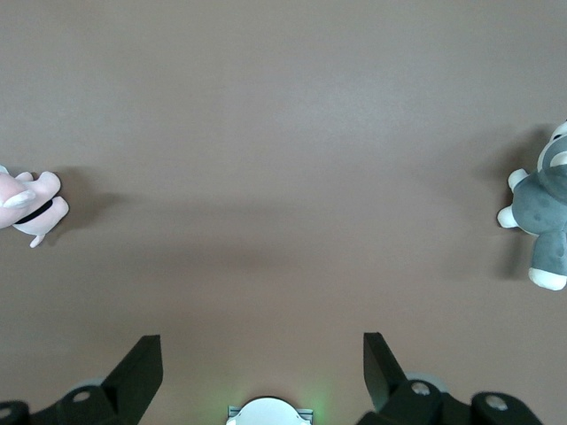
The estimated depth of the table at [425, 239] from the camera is 66.7 cm.
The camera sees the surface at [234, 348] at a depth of 72.4 cm.
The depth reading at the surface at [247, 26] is 60.6 cm.
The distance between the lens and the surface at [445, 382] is 72.3 cm.
